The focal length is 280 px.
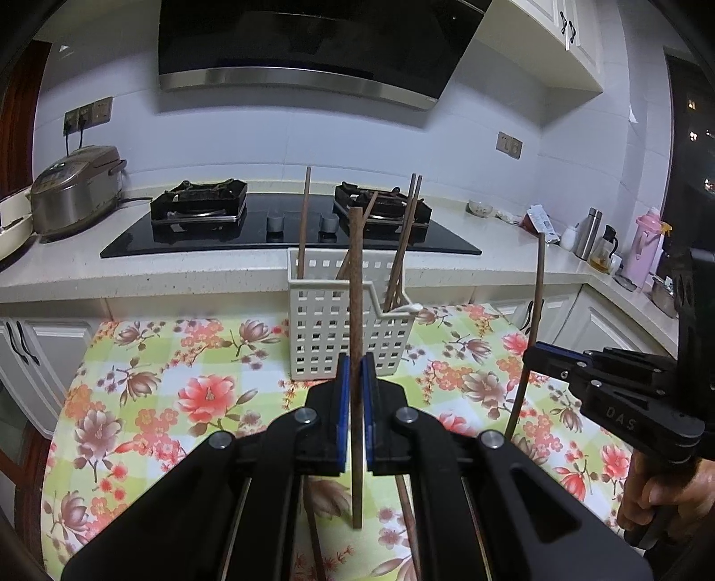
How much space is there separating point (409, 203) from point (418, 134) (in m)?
0.773

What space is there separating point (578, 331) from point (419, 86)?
1.048 m

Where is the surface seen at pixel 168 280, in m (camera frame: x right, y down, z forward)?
(-0.274, -0.020, 0.333)

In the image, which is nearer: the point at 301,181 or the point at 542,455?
the point at 542,455

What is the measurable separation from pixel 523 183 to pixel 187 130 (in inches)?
59.10

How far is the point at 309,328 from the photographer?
0.289 metres

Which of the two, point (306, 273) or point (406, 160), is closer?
point (306, 273)

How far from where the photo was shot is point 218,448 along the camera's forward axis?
6.1 cm

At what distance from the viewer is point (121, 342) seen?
31.2 cm

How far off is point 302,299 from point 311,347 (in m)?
0.066

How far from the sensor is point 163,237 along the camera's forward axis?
41.9 cm

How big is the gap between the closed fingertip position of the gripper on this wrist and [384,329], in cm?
18.5

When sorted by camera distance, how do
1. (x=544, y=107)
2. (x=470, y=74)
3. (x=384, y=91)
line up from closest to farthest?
(x=384, y=91)
(x=470, y=74)
(x=544, y=107)

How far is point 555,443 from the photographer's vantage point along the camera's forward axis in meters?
0.268

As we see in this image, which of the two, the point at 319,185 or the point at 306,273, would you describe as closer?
the point at 306,273

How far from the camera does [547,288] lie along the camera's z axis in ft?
2.245

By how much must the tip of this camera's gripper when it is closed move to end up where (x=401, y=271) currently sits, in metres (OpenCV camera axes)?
(0.058, -0.064, 0.220)

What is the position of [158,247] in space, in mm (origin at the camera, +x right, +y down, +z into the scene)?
(-343, -81, 382)

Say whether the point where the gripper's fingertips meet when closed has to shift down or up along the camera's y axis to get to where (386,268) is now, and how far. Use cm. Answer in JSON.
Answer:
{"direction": "up", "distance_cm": 6.9}

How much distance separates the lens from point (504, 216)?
1.137m

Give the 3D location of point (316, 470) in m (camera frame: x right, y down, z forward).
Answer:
(-0.012, 0.051, 0.067)

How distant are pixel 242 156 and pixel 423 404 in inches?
34.65

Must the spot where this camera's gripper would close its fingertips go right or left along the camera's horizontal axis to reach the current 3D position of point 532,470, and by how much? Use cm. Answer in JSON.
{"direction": "right", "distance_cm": 4.7}

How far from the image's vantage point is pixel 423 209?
0.657 meters

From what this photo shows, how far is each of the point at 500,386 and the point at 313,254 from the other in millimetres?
336

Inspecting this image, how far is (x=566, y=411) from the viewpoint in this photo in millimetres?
319

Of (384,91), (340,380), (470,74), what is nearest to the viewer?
(340,380)
